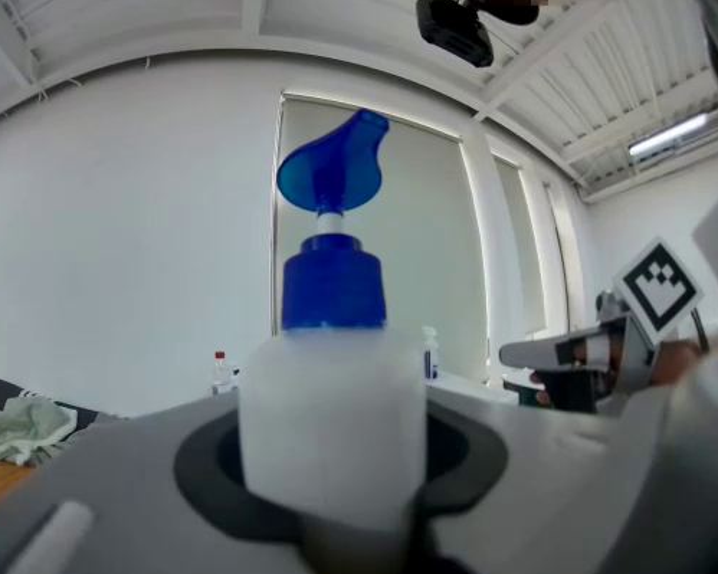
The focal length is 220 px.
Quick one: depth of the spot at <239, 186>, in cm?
82.8

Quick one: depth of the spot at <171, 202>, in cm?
70.3

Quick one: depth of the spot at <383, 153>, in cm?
131.6

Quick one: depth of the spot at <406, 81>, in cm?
130.8

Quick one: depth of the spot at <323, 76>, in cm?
105.0

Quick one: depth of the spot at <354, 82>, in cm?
112.5

